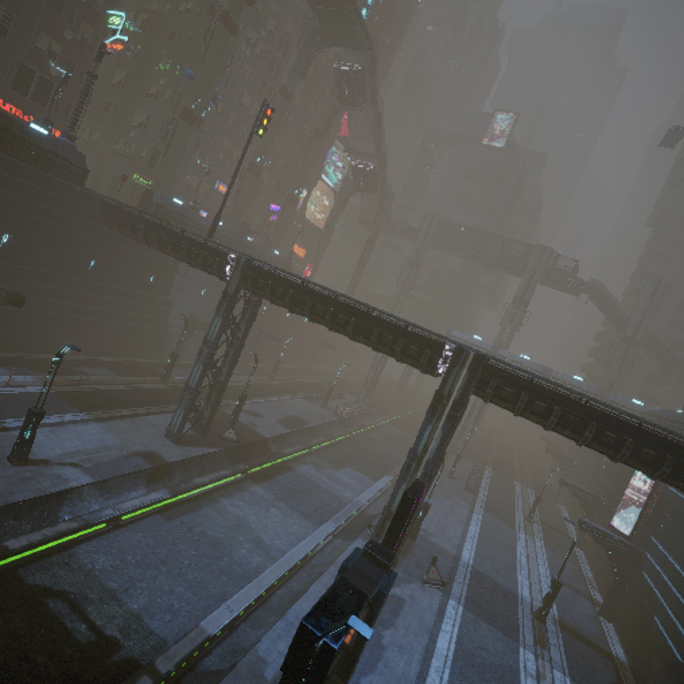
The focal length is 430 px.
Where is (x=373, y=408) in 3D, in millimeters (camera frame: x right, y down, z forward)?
(4225, 9036, 60179)

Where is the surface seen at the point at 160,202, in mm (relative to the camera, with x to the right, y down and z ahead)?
(-14786, -11384, 33929)

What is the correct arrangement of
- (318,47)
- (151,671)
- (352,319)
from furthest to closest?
(318,47), (352,319), (151,671)

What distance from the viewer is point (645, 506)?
29.5 m

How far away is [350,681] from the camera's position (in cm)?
1529

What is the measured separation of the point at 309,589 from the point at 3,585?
36.7 feet

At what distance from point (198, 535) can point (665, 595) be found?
941 inches

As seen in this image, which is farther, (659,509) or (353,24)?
(353,24)

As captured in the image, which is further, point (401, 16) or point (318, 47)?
point (401, 16)

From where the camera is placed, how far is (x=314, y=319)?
23.3 m

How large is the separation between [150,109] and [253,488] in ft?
125

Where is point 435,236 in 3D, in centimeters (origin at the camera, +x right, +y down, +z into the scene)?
(1442, -1657, 6681)

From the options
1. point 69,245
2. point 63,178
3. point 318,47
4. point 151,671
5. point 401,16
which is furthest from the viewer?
point 401,16

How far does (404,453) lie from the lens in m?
49.6

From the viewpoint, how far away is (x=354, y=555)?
16.2 m

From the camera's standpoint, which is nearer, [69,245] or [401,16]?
[69,245]

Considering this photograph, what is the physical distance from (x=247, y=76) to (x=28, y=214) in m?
34.6

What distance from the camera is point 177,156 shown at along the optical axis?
37.7 metres

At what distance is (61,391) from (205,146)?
1324 inches

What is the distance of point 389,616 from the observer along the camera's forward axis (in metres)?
19.5

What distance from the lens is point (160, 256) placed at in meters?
35.4

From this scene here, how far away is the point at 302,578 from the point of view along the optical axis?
20.8 meters

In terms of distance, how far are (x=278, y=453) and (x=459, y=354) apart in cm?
1748
